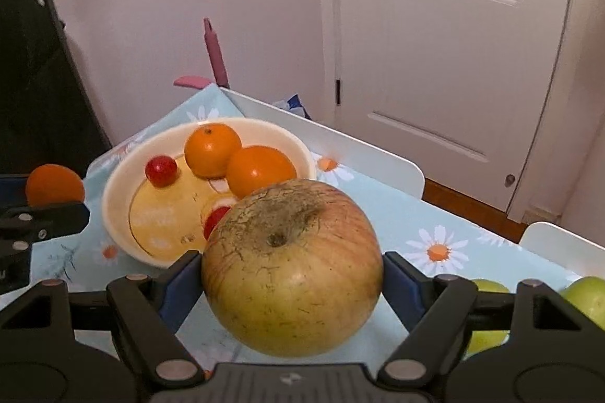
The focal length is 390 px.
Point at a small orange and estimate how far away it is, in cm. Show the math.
Location: (210, 147)
Endpoints: (195, 175), (225, 124)
Apparent span = sqrt((225 - 195)^2 + (175 - 124)^2) = 59 px
Real span: about 5.8 cm
Distance from the camera = focal length * real span / apparent span = 390 * 5.8 / 59 = 38.3 cm
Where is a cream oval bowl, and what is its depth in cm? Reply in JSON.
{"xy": [126, 180], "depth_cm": 37.4}
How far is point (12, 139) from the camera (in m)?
0.510
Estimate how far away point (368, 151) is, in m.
0.369
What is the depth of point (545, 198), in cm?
113.8
